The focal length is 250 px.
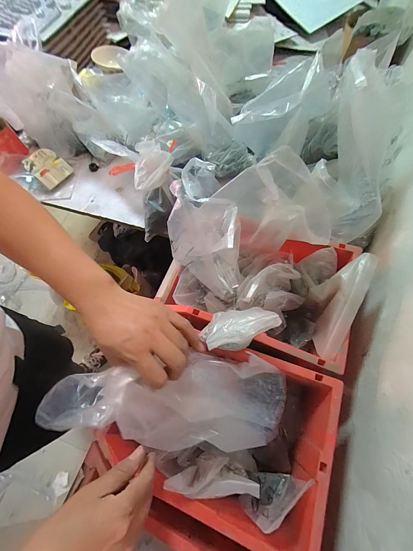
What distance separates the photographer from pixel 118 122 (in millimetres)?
754

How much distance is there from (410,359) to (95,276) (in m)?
0.40

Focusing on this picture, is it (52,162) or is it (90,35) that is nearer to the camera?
(52,162)

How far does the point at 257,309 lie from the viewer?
0.31 m

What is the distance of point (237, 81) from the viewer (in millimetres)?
788

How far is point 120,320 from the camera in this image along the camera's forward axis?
285mm

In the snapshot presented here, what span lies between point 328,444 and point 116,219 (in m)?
0.66

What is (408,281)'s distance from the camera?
0.35m

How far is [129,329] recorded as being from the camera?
0.28 metres

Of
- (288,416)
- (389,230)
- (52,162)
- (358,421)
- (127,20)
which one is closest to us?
(358,421)

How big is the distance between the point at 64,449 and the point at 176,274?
47.92 inches

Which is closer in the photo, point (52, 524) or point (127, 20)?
point (52, 524)

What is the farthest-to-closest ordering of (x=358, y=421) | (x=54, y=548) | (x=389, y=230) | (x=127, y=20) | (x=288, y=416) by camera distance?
(x=127, y=20)
(x=389, y=230)
(x=288, y=416)
(x=358, y=421)
(x=54, y=548)

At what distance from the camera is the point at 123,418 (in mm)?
298

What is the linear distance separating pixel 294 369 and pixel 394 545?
17.9 cm

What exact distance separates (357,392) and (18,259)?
1.714 feet

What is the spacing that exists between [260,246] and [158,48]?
24.36 inches

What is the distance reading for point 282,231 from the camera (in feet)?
1.32

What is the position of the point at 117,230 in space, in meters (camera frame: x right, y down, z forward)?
(-0.423, -0.216, 1.167)

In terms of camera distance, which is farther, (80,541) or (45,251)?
(45,251)

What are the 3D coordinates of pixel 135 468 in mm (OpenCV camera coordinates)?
(-76, 207, 264)

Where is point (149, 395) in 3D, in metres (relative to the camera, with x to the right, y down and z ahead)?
(-0.067, 0.142, 0.290)

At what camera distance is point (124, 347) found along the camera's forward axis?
269 millimetres
